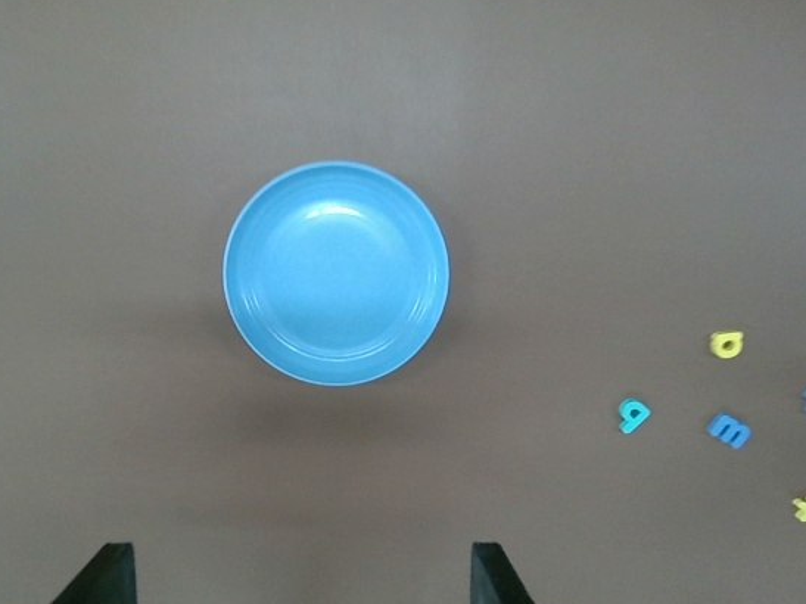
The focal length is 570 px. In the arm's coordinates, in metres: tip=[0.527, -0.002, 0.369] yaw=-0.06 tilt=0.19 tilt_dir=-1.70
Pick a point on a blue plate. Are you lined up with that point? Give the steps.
Blue plate: pixel (338, 274)
Where the gripper would land: (334, 293)
Gap right in the picture: about 0.004 m
Gap up in the picture: about 0.018 m
Picture right, in the arm's axes = (cos(yaw), sin(yaw)) = (cos(-0.06), sin(-0.06)) = (0.998, -0.060)
Picture up, in the arm's axes = (-sin(yaw), cos(yaw)) = (0.060, 0.998)
Move = gap right * picture right + gap up * picture up = 0.004 * (0.998, -0.060) + 0.018 * (0.060, 0.998) = (0.005, 0.018) m
New position = tip + move = (0.527, -0.002) + (0.005, 0.018) = (0.532, 0.016) m
Length of the move = sqrt(0.005^2 + 0.018^2) = 0.019 m
Lined up (within 0.02 m)? 0.019 < 0.02, so yes
